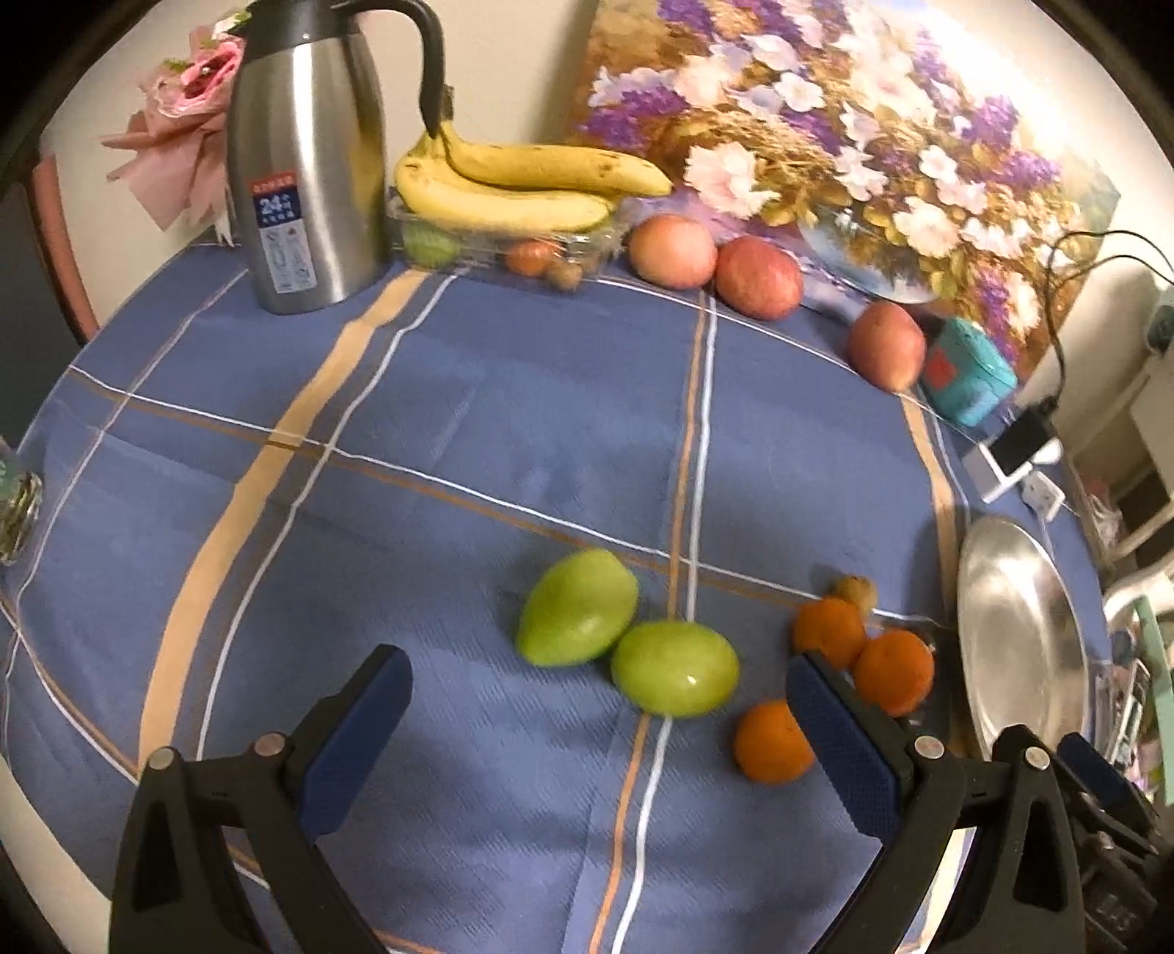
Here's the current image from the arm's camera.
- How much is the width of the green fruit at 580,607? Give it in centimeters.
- Around 3.7 centimeters across.
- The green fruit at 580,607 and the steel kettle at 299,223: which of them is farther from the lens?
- It would be the steel kettle.
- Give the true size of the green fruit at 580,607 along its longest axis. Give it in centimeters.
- Approximately 5.3 centimeters.
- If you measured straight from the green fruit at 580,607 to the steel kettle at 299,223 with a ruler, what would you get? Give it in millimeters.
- Approximately 307 millimeters.
